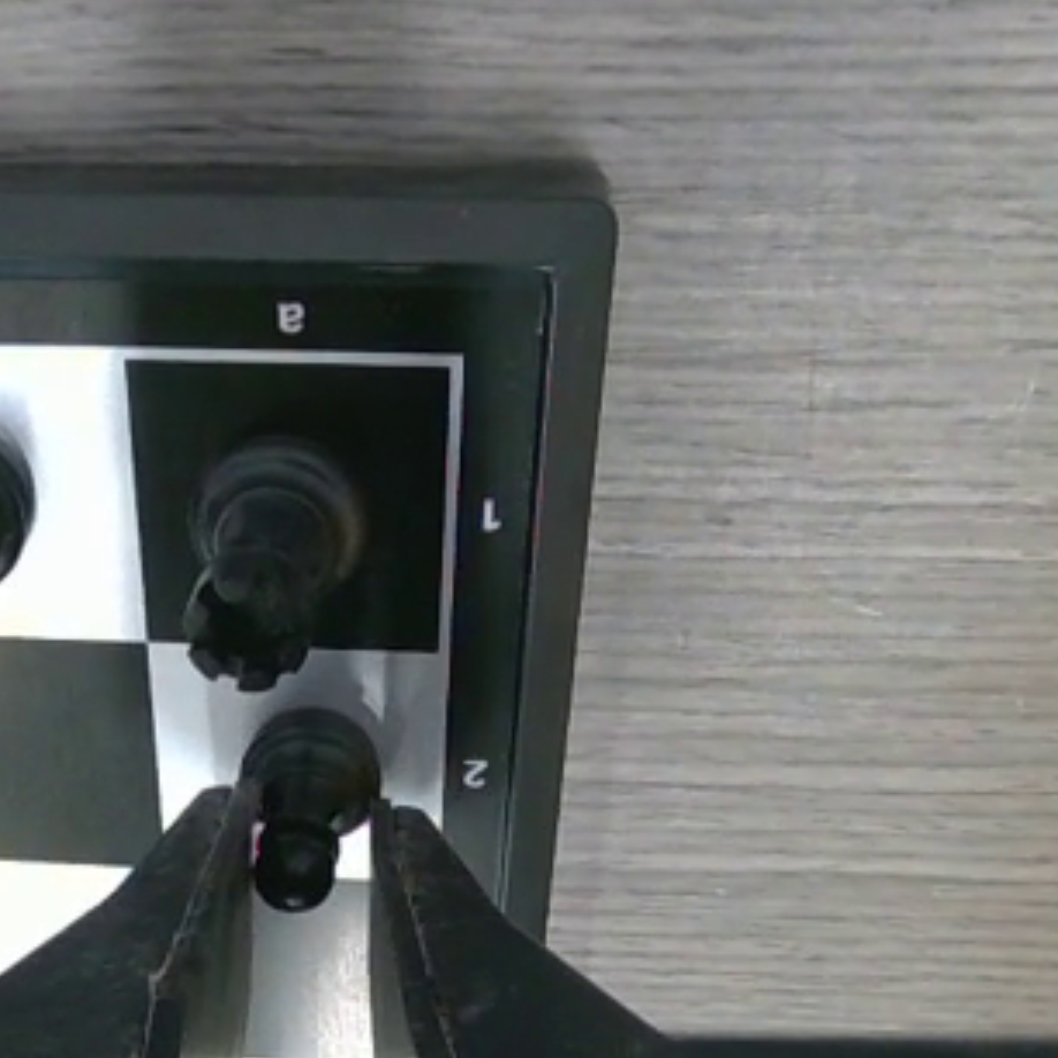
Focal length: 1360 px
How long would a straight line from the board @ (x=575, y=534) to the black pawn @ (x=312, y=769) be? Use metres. ~0.038 m
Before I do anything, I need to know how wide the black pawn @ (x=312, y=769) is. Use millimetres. ~14 mm
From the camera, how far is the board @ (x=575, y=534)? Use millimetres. ~138 mm
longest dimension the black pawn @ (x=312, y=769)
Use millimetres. ~21 mm
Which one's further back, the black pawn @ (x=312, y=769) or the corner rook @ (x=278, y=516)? The black pawn
